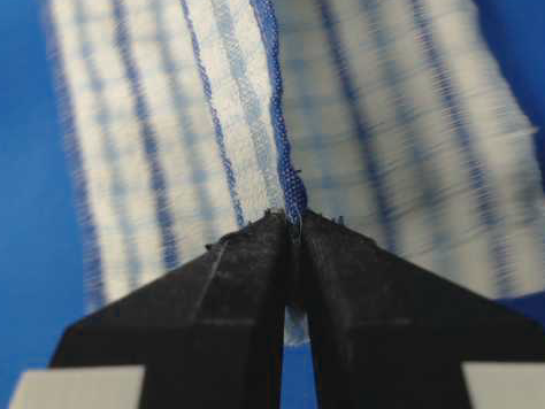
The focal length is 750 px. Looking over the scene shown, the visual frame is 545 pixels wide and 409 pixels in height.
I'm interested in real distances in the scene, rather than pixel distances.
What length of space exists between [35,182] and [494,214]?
0.15 metres

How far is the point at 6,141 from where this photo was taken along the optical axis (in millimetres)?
259

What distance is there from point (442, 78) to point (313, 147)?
0.04 m

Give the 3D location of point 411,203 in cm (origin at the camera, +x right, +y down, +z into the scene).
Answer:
(4.0, 0.0, 21.4)

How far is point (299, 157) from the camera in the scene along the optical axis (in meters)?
0.22

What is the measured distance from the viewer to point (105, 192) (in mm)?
239

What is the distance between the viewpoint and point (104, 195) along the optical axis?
0.785ft

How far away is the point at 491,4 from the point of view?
0.736 feet

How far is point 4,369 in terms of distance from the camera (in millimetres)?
243

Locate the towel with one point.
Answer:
(206, 85)

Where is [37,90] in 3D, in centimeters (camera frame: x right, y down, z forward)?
(-8.1, -3.9, 25.8)

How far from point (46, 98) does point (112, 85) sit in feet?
0.09

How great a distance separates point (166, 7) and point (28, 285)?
0.10m

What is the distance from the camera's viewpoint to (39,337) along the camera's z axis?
0.24 m

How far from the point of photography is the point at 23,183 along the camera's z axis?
25.4cm
